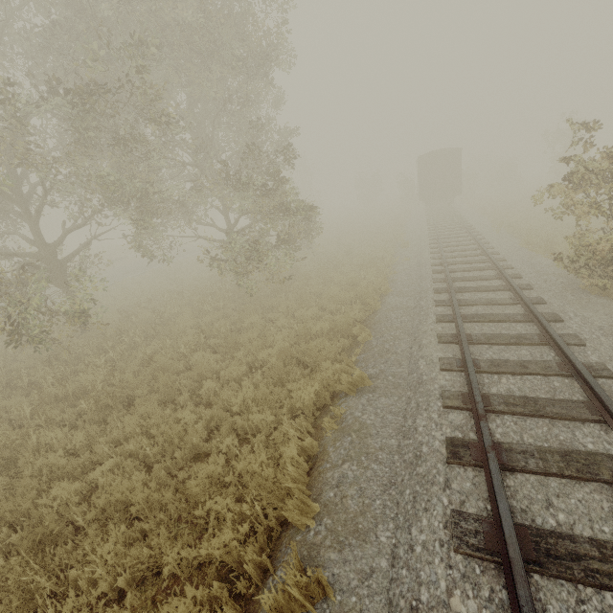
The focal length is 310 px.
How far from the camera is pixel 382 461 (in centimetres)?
421

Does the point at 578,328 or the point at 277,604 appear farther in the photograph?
the point at 578,328

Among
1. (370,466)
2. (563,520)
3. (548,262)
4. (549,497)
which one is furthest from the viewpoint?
(548,262)

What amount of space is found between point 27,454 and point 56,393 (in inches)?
111

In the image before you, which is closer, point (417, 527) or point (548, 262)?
point (417, 527)

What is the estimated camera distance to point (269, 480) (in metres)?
4.29

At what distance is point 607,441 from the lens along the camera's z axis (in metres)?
3.78

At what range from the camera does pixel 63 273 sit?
11609 millimetres

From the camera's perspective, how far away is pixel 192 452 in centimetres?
559

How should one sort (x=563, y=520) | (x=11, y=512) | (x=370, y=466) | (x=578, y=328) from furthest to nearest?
(x=578, y=328) > (x=11, y=512) > (x=370, y=466) > (x=563, y=520)

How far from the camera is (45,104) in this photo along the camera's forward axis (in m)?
7.67

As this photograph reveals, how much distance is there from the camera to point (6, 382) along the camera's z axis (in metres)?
8.80

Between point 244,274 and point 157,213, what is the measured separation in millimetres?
3730

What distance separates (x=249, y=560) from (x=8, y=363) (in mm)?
11588

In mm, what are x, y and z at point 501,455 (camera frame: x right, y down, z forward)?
(2391, 1827, 3760)

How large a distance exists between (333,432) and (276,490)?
1298mm

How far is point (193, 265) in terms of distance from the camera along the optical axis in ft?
76.5

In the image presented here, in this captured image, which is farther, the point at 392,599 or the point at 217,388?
the point at 217,388

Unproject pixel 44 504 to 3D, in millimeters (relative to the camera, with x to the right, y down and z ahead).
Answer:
(-4113, 3106, 4812)

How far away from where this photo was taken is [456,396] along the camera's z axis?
488 centimetres

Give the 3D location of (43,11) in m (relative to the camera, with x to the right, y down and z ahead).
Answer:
(-8.60, -9.67, 10.03)

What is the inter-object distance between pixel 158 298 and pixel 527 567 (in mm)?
15965
